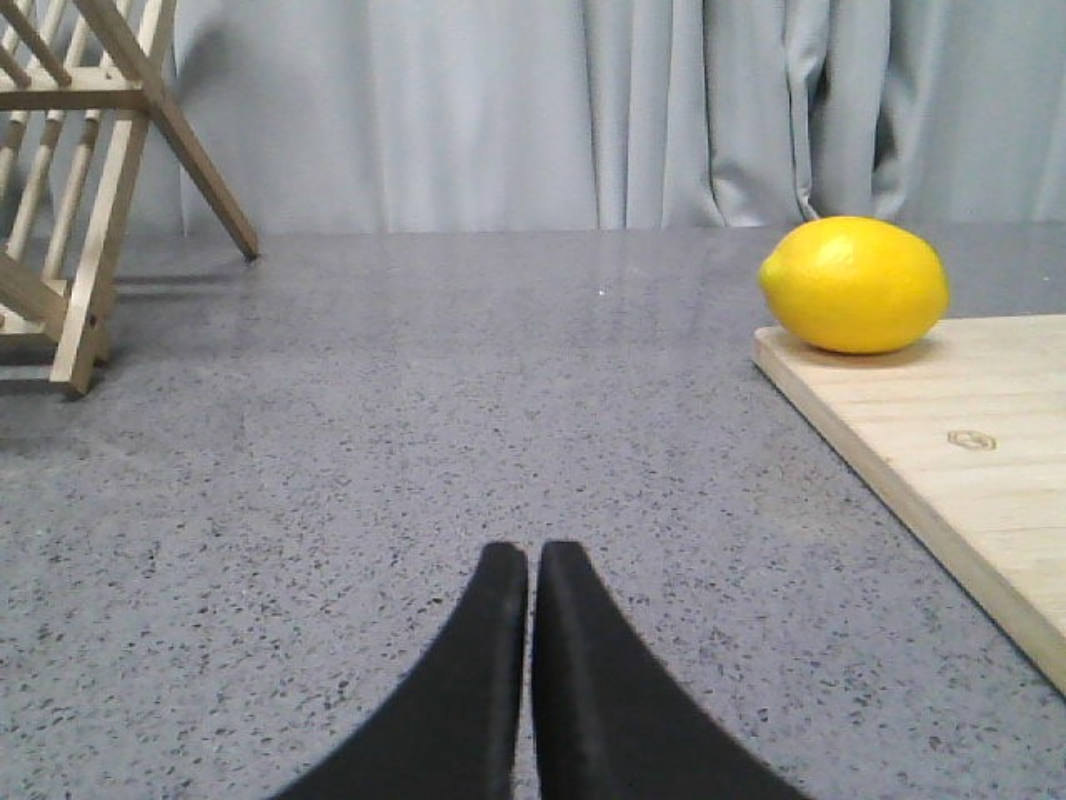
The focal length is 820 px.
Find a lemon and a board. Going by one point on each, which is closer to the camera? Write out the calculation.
Lemon: pixel (856, 284), depth: about 36.8 cm
Board: pixel (950, 424), depth: about 33.3 cm
Comparison: 33.3 < 36.8
Closer to the camera: board
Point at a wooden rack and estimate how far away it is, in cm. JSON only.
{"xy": [54, 309], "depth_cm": 40.8}
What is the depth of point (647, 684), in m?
0.076
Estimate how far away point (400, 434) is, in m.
0.372
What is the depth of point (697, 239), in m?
0.709
